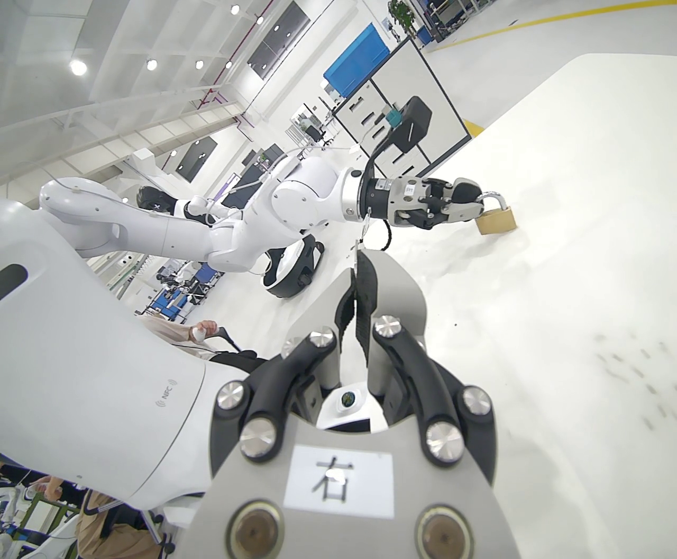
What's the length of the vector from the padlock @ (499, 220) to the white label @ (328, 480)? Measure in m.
0.366
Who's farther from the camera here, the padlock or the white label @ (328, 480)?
padlock
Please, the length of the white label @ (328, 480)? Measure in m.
0.022
